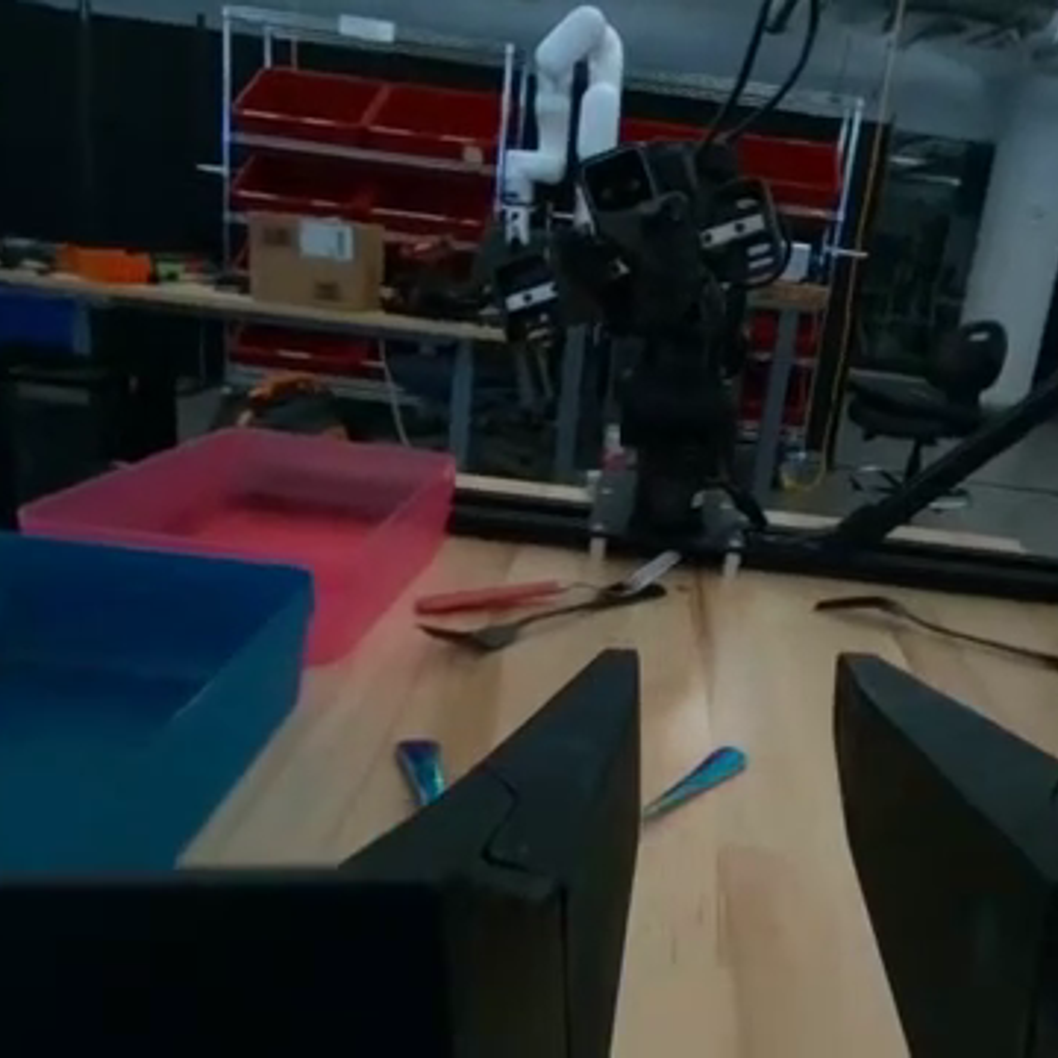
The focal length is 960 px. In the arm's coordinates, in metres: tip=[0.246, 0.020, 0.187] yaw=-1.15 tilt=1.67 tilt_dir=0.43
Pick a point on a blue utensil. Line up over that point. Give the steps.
Blue utensil: pixel (721, 765)
Where the gripper would land: below the picture
Offset right in the picture ~ 0.034 m
Offset up in the picture ~ 0.332 m
Picture right, in the arm's axes = (cos(yaw), sin(yaw)) = (cos(-1.15), sin(-1.15)) = (0.408, -0.913)
Picture up, in the arm's axes = (-sin(yaw), cos(yaw)) = (0.913, 0.408)
Move = offset right * picture right + offset up * picture up = 0.034 * (0.408, -0.913) + 0.332 * (0.913, 0.408) = (0.317, 0.104) m
Goal = tip + move = (0.246, 0.020) + (0.317, 0.104) = (0.563, 0.124) m
Length of the move = sqrt(0.317**2 + 0.104**2) = 0.334 m
Lined up before the move (within 0.02 m)? 0.334 >= 0.02, so no
